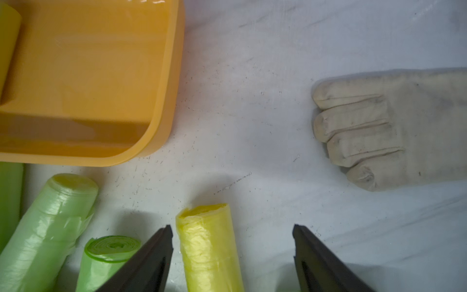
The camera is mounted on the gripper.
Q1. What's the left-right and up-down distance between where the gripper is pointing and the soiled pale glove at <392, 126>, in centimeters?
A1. 20.6cm right, 1.1cm up.

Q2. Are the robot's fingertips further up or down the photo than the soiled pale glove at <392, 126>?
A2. Down.

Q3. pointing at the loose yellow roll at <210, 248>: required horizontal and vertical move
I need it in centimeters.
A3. 2.0cm left, 6.5cm down.

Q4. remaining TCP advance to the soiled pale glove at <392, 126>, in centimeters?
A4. 13.6cm.

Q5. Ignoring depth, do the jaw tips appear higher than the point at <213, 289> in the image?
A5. Yes.

